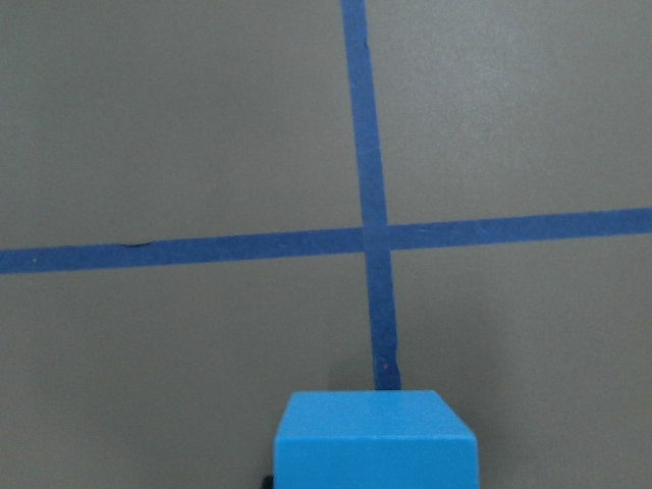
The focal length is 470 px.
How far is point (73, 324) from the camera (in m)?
0.18
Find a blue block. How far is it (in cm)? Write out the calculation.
Location: (379, 438)
Edge pixels: (275, 440), (475, 440)
Size in pixels = 475 - 275 = 200 px
Actual size ≈ 4.8 cm
Distance from the camera = focal length × actual size / size in pixels = 470 × 4.8 / 200 = 11.3 cm
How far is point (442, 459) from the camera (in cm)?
11.2
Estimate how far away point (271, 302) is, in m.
0.18
